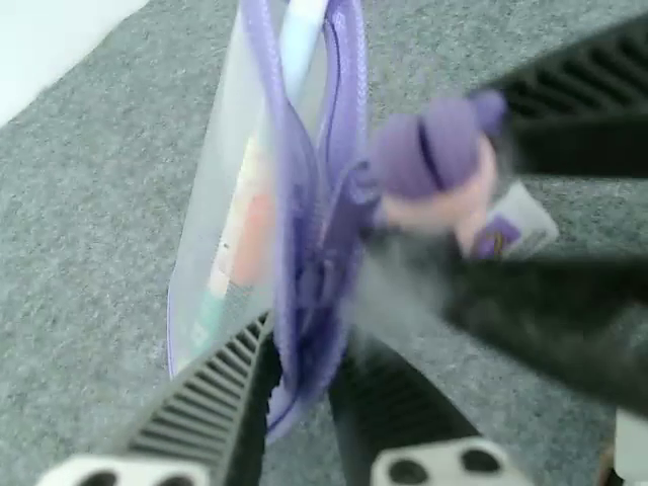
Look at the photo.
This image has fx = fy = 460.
- the surface at (138,96) distance to camera: 39 centimeters.
- the surface at (469,178) camera depth: 6 centimeters.
- extra camera distance the surface at (141,241) compared to the surface at (552,245): 4 centimeters.
- true distance the surface at (249,355) to the surface at (604,83): 9 centimeters.
- straight-line distance the surface at (138,96) to the surface at (469,178): 40 centimeters.
